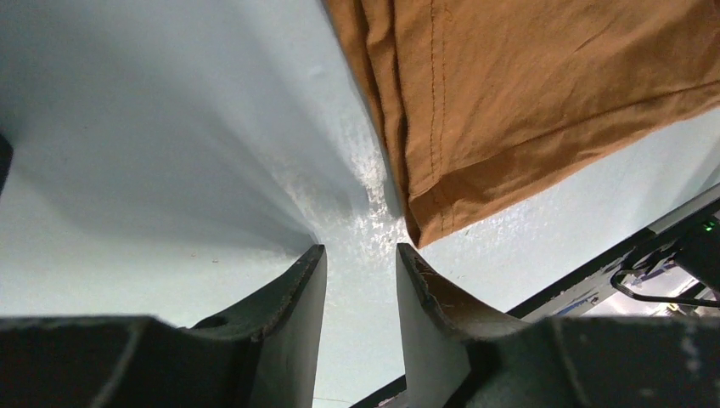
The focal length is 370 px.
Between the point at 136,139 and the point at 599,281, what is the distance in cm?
45.8

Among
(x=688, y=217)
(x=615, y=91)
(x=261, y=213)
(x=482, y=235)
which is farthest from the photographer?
(x=688, y=217)

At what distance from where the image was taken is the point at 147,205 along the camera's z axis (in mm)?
104

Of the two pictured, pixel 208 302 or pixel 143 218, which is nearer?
pixel 143 218

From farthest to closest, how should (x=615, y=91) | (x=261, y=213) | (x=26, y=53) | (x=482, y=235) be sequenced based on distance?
1. (x=482, y=235)
2. (x=615, y=91)
3. (x=261, y=213)
4. (x=26, y=53)

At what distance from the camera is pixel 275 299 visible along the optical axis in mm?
88

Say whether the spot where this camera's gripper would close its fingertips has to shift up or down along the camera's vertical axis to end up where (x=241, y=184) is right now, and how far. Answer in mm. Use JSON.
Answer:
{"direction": "up", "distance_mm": 25}

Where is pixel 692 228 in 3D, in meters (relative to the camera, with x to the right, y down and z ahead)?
(0.375, 0.027, 0.411)

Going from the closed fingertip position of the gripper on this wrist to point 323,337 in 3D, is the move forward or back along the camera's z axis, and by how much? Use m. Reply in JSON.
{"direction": "forward", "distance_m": 0.052}

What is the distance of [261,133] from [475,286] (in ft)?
0.653

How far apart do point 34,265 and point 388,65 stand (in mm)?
114

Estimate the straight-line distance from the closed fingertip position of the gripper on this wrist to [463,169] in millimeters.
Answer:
54

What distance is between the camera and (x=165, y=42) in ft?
0.266

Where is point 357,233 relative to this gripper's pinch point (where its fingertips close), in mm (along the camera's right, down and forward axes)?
(0, -7, 7)

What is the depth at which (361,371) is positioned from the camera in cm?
25.9

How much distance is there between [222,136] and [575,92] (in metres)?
0.139

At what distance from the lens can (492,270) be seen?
25.1 centimetres

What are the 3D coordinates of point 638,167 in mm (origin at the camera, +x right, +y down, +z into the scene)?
(194, -26, 254)

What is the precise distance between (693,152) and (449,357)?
34.0cm

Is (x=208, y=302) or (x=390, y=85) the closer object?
(x=390, y=85)

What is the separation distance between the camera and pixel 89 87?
8.0cm

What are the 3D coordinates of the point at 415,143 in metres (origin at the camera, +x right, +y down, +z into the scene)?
(0.018, -0.021, 0.128)

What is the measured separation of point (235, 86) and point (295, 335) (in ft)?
0.212

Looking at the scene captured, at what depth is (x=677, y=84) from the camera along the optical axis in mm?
177

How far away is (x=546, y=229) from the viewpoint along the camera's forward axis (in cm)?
24.9

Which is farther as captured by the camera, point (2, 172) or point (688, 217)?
point (688, 217)

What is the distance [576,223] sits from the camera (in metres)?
0.267
